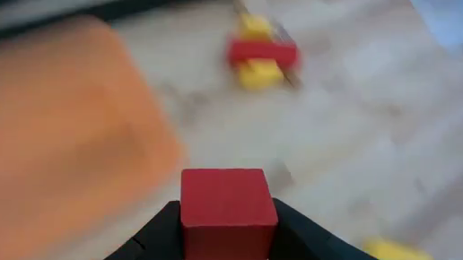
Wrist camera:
**Rotate this image 180 degrees: would the red block located at 229,218 then appear higher than the yellow block located at 260,74?**
yes

**Does the red block located at 229,218 fail to be nearer the camera than the yellow block located at 260,74?**
no

